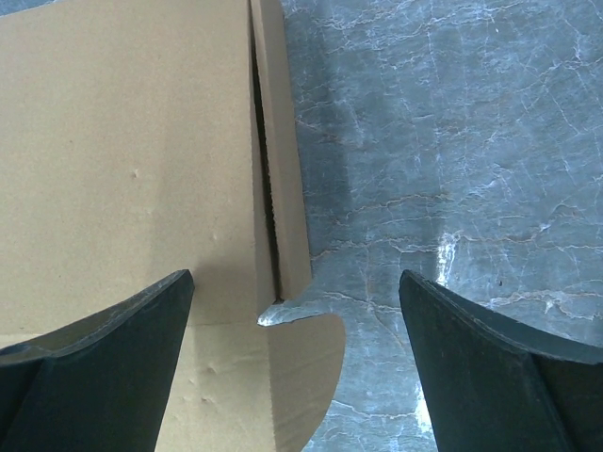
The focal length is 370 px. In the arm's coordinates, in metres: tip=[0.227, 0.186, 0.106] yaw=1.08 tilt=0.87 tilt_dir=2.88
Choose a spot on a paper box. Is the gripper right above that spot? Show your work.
Paper box: pixel (152, 165)
Going straight down, the gripper lands at: (333, 255)
Offset right in the image: about -0.069 m
Offset up in the image: about 0.049 m
Image right, in the arm's axes = (cos(yaw), sin(yaw)) = (cos(1.08), sin(1.08)) = (0.471, 0.882)
Image up, in the arm's axes = (-sin(yaw), cos(yaw)) = (-0.882, 0.471)
Move = offset right * image right + offset up * image up = -0.069 * (0.471, 0.882) + 0.049 * (-0.882, 0.471) = (-0.076, -0.038) m
New position = tip + move = (0.227, 0.186) + (-0.076, -0.038) = (0.151, 0.148) m
Length of the move = sqrt((-0.076)^2 + (-0.038)^2) = 0.085 m
Lined up (within 0.02 m)? 0.085 >= 0.02, so no
